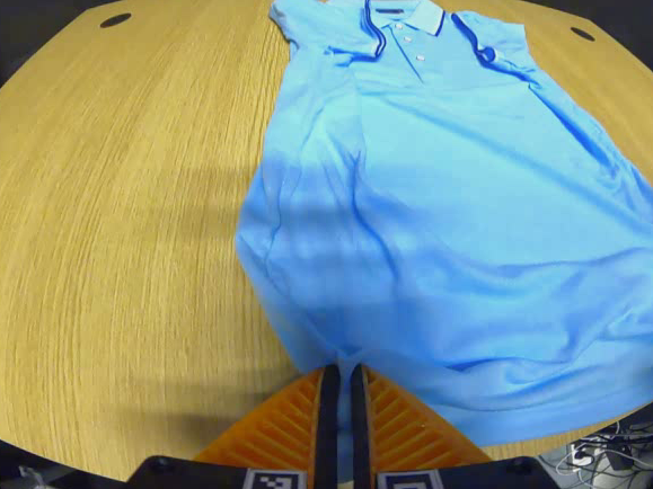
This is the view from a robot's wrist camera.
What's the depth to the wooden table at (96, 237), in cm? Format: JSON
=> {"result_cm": 22.1}
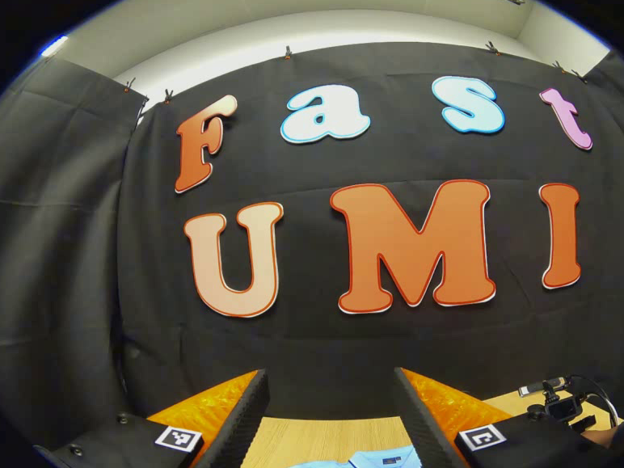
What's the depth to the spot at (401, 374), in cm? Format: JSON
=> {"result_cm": 12.1}
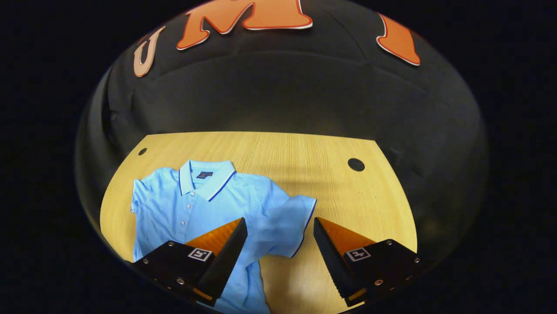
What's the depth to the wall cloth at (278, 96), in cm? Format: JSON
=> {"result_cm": 33.5}
